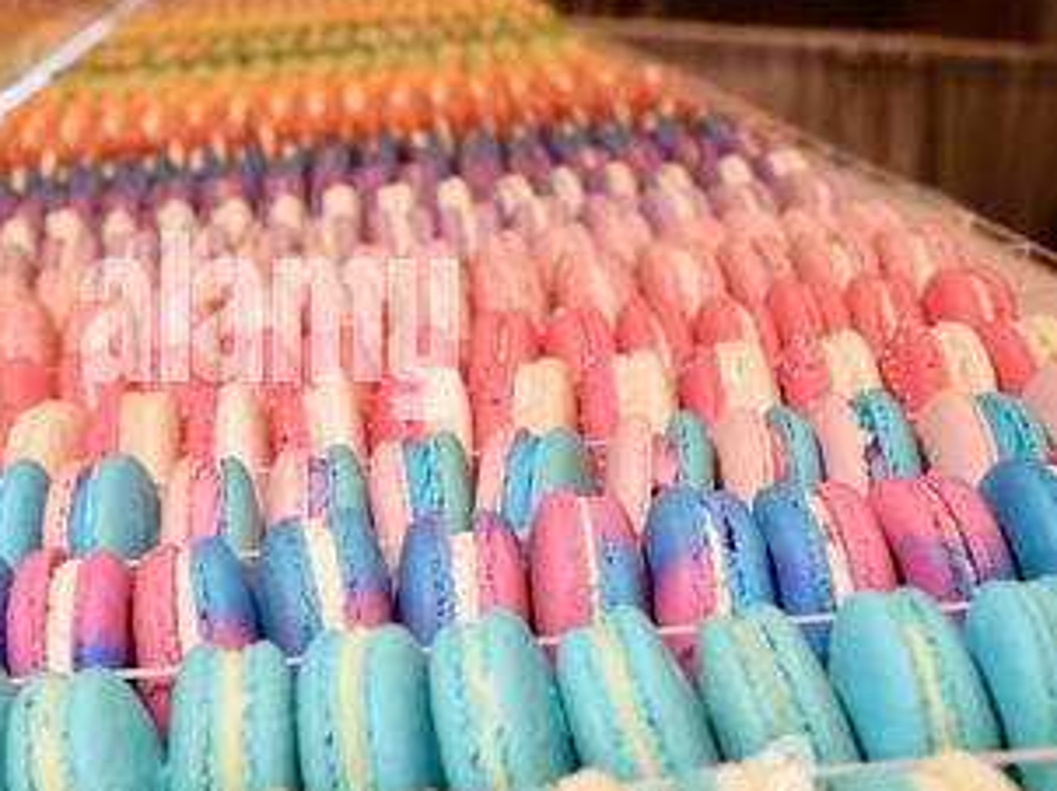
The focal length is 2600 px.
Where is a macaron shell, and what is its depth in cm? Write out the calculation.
Location: (908, 680)
Opposite edges: (848, 603), (971, 750)
Span in pixels = √((971 − 848)² + (750 − 603)²) = 192 px
Real span ≈ 4.8 cm
Distance = focal length × real span ÷ span in pixels = 2600 × 4.8 ÷ 192 = 65.0 cm
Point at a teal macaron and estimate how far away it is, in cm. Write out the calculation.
Location: (631, 701)
Opposite edges: (582, 628), (677, 775)
Span in pixels = √((677 − 582)² + (775 − 628)²) = 175 px
Real span ≈ 4.4 cm
Distance = focal length × real span ÷ span in pixels = 2600 × 4.4 ÷ 175 = 65.4 cm
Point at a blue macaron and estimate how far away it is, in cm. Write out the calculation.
Location: (495, 708)
Opposite edges: (477, 621), (516, 785)
Span in pixels = √((516 − 477)² + (785 − 621)²) = 169 px
Real span ≈ 4.3 cm
Distance = focal length × real span ÷ span in pixels = 2600 × 4.3 ÷ 169 = 66.2 cm
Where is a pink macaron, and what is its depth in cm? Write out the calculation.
Location: (68, 614)
Opposite edges: (12, 656), (127, 572)
Span in pixels = √((127 − 12)² + (656 − 572)²) = 142 px
Real span ≈ 4.1 cm
Distance = focal length × real span ÷ span in pixels = 2600 × 4.1 ÷ 142 = 75.1 cm
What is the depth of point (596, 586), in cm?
73.1
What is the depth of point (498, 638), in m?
0.671
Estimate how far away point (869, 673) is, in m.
0.659
